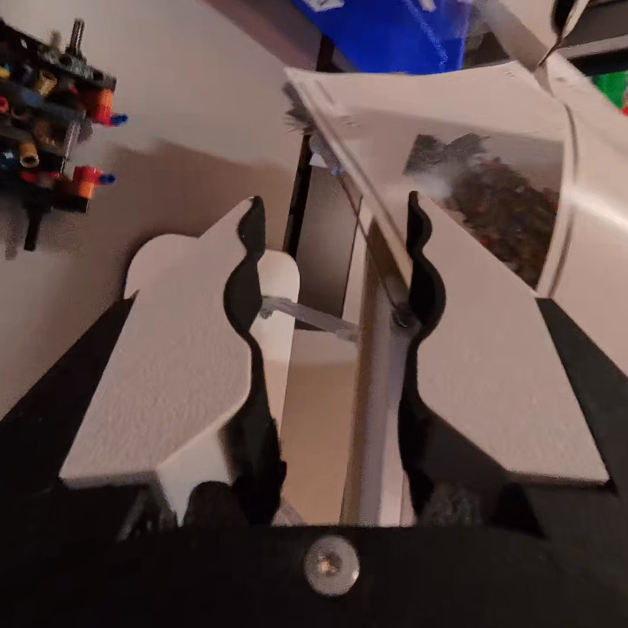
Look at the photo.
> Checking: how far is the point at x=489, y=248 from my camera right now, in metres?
0.171 metres
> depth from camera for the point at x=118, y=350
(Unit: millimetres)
84 millimetres
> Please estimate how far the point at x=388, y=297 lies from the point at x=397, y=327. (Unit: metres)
0.013 metres
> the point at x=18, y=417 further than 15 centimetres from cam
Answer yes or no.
no
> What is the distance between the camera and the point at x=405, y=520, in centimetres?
22.8 centimetres
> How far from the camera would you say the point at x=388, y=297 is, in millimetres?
207 millimetres
